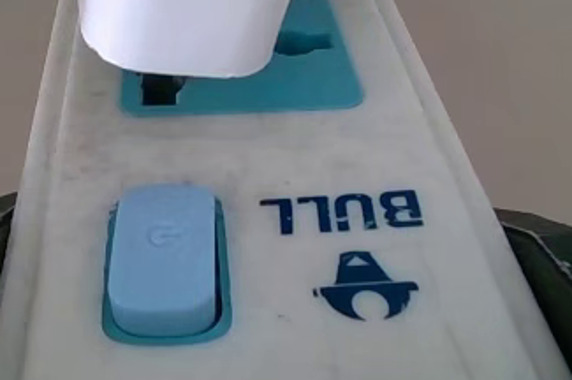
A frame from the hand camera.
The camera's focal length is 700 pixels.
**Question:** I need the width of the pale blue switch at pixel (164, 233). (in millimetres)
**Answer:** Around 11 mm

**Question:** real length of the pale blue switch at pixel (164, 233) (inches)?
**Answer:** Around 0.6 in

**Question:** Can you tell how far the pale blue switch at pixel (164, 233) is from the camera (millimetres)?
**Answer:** Around 72 mm

